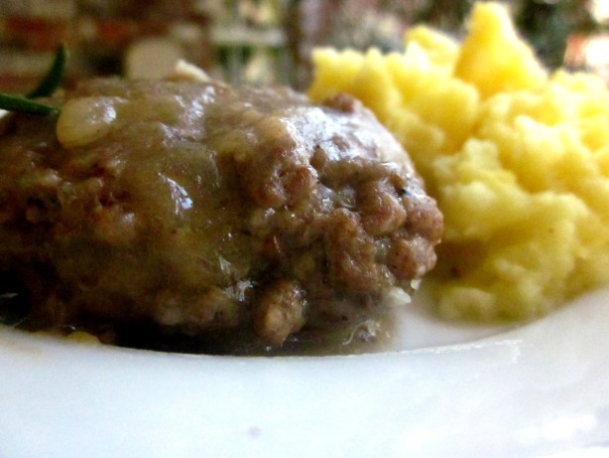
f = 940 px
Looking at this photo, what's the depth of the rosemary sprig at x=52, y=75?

Maybe 0.192 m.

